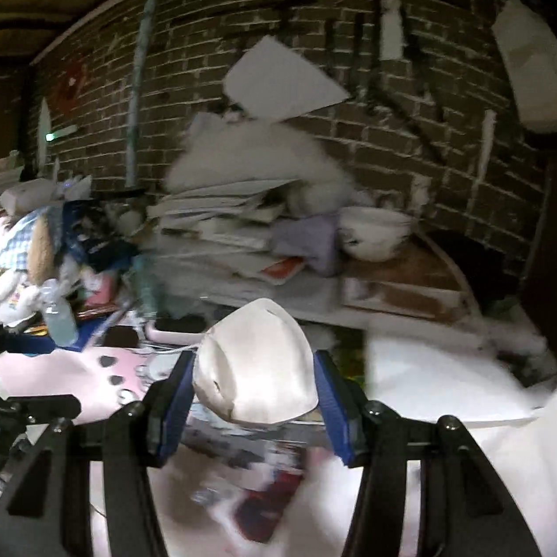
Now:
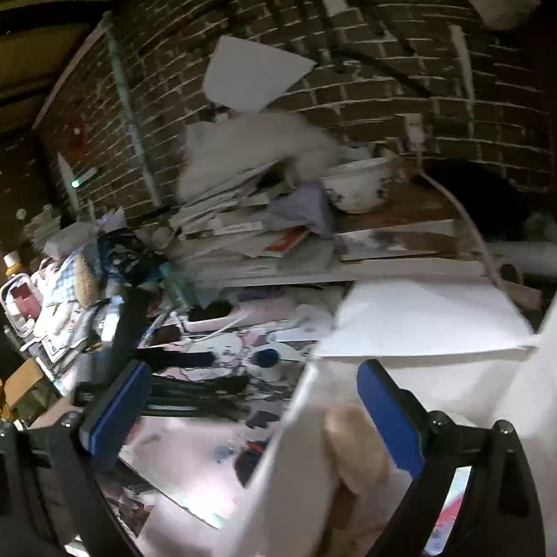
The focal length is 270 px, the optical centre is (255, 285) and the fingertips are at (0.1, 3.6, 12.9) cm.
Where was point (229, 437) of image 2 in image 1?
[207, 475]
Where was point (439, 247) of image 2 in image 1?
[438, 314]
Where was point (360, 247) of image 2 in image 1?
[364, 295]
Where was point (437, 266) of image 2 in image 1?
[441, 333]
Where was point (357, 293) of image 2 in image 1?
[376, 347]
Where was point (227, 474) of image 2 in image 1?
[213, 521]
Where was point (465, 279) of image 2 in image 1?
[466, 350]
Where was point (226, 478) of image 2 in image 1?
[212, 525]
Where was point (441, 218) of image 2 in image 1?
[446, 288]
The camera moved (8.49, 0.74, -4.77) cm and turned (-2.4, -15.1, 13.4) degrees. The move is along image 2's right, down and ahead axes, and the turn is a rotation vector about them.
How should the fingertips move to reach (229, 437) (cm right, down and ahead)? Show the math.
Match in image 1: (207, 475)
Lens distortion: large, but it has little effect on this depth
Without the rotation = (207, 475) rotated by (2.4, 15.1, -13.4) degrees = (322, 458)
Parallax in x = 322 - 229 = 93 px
Pixels from centre = 322 - 255 = 67 px
Depth = (focal length * move right - pixels from centre * move ahead) / parallax = (270 * 8.49 - 67 * (-4.77)) / 93 = (2292.3 - (-319.59)) / 93 = 2611.89 / 93 = 28.1 cm
Right of the camera ≈ -3.0 cm
Down from the camera ≈ 17.8 cm
Offset = (right, down, depth) - fingertips = (-3.0, 17.8, 28.1) - (0.1, 3.6, 12.9) = (-3.1, 14.2, 15.2) cm
Between the fingers? no
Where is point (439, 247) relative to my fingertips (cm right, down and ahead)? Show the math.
Match in image 1: (438, 314)
Lens distortion: too large to triangulate
Depth by eye ≈ 25.5 cm
Right of the camera ≈ 21.1 cm
Down from the camera ≈ -4.3 cm
Offset = (right, down, depth) - fingertips = (21.1, -4.3, 25.5) - (0.1, 3.6, 12.9) = (21.0, -7.9, 12.6) cm
Between the fingers? no
